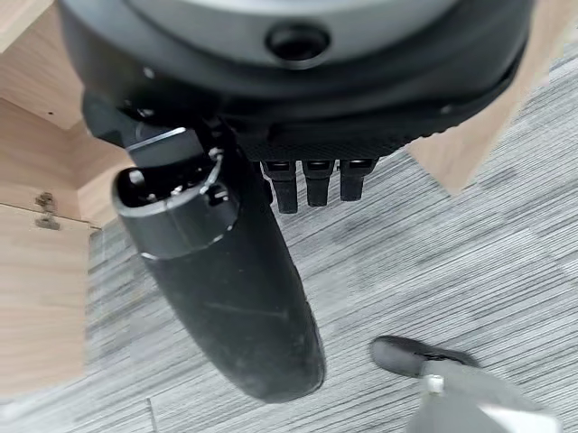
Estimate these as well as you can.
I'd like the distance from the camera to the point at column 105, row 101. Use centimeters. Reply in plain English. -> Somewhere near 5.5 cm.
I'd like the distance from the camera to the point at column 172, row 351. Use centimeters. Reply in plain English. -> Somewhere near 70.5 cm.
I'd like the distance from the camera to the point at column 476, row 274. Use centimeters. Reply in plain English. -> Somewhere near 50.7 cm.
I'd like the distance from the camera to the point at column 46, row 279. Use centimeters. Reply in plain English. -> Somewhere near 67.2 cm.
I'd like the distance from the camera to the point at column 414, row 239. Use centimeters. Reply in plain English. -> Somewhere near 55.3 cm.
I'd like the distance from the camera to the point at column 447, row 300. Use centimeters. Reply in plain English. -> Somewhere near 51.8 cm.
